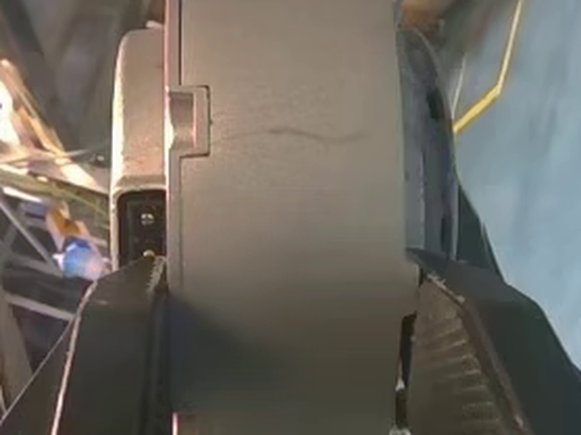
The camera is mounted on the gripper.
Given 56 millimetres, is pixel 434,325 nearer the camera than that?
No

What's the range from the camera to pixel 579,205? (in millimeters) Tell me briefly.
Pixel 579,205 sits 531 millimetres from the camera.

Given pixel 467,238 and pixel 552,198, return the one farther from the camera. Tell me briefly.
Measured from the camera, the farther of pixel 467,238 and pixel 552,198 is pixel 552,198.

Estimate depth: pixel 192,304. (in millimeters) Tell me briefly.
Relative to the camera, pixel 192,304 sits at a depth of 90 millimetres.

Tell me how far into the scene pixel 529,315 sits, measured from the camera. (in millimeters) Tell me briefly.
The range from the camera to pixel 529,315 is 82 millimetres.

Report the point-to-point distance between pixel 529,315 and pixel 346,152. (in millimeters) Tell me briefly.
The direct distance between pixel 529,315 and pixel 346,152 works out to 25 millimetres.

